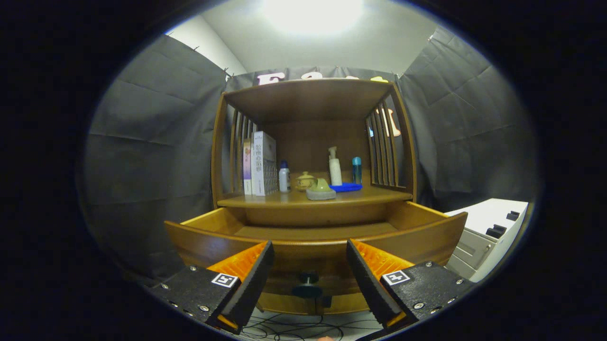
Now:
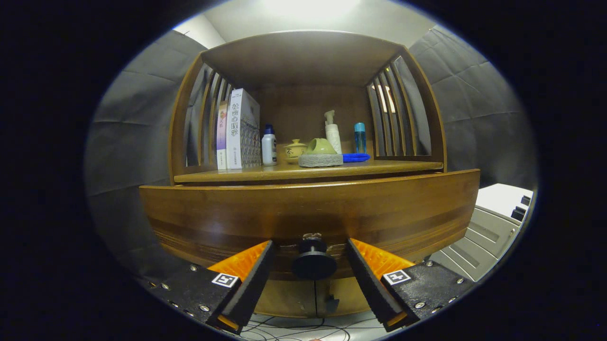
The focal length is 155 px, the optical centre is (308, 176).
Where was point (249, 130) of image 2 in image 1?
[269, 164]
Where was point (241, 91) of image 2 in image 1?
[261, 133]
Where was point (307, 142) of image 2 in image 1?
[315, 173]
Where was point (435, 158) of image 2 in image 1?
[408, 190]
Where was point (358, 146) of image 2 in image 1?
[355, 176]
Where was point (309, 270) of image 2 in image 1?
moved
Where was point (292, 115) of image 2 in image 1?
[302, 149]
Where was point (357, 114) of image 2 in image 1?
[357, 144]
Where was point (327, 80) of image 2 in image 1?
[331, 117]
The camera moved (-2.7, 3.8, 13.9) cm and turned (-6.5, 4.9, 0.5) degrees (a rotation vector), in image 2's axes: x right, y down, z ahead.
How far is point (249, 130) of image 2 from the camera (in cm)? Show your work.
Same point in image 1: (269, 164)
Lens distortion: too large to triangulate
Estimated depth ≈ 40.8 cm
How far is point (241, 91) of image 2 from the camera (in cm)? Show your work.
Same point in image 1: (261, 133)
Lens distortion: too large to triangulate
Estimated depth ≈ 32.9 cm
